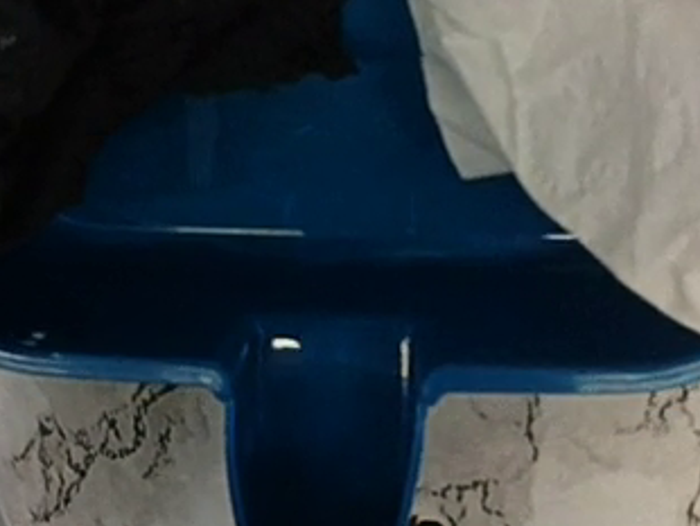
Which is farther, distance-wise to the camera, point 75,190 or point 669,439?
point 669,439

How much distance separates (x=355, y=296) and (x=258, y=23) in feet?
0.10

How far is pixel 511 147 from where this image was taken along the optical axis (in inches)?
2.70

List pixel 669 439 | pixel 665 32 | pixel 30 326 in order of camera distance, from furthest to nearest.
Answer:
1. pixel 669 439
2. pixel 30 326
3. pixel 665 32

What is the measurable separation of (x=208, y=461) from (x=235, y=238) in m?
0.04

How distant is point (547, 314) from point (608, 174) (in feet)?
0.08

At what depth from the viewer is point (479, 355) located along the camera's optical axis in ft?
0.25

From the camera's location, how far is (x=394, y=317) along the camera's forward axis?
0.08 metres

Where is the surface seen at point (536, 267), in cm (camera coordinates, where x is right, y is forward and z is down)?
(2.3, 9.4, 0.1)

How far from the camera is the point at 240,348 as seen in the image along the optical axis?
79 millimetres

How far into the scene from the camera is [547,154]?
2.63 inches

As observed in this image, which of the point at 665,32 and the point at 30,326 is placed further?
the point at 30,326

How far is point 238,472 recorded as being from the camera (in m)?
0.08

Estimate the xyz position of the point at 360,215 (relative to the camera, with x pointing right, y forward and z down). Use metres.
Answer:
(0.001, 0.095, -0.006)

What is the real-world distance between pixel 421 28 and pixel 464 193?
0.084 ft

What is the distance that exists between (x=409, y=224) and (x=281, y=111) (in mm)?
21

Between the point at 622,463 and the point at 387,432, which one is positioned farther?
the point at 622,463

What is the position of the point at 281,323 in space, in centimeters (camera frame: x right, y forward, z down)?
(-0.7, 8.3, 0.7)

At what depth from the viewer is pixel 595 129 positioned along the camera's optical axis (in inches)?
2.50

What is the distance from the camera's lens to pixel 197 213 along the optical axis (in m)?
0.10

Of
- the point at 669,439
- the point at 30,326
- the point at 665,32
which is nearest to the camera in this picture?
the point at 665,32

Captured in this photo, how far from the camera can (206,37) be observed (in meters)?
0.08

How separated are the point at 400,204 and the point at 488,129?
2.2 centimetres
